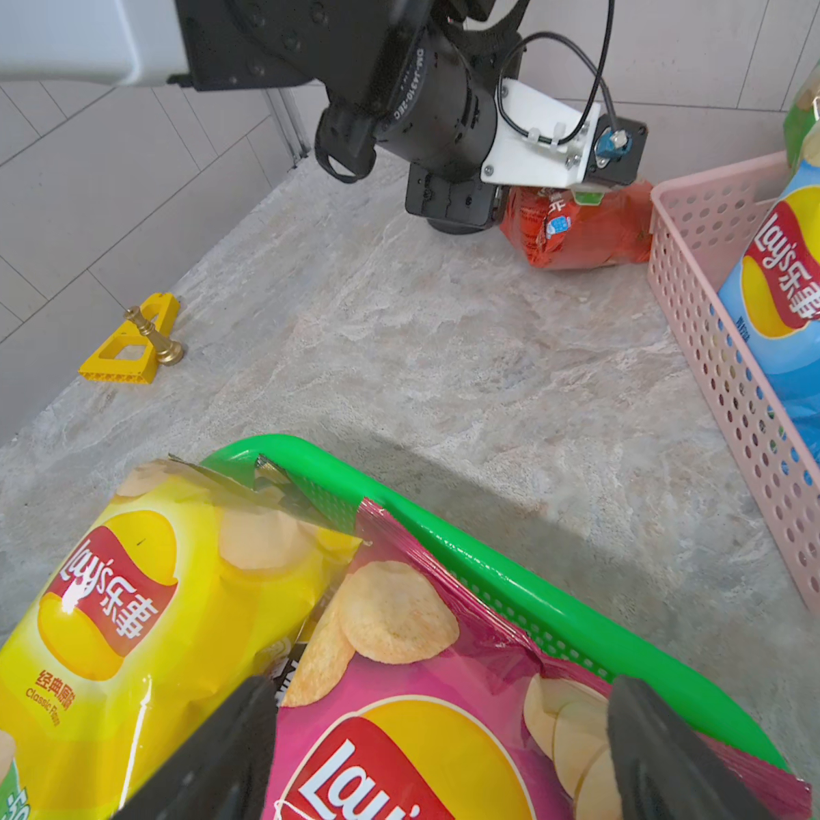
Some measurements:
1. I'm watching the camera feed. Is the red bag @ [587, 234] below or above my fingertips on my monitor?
Above.
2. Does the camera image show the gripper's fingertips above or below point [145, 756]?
Above.
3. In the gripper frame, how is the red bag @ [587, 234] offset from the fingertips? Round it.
13 cm to the right, 5 cm up and 38 cm forward.
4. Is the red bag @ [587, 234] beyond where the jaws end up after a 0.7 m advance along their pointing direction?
No.
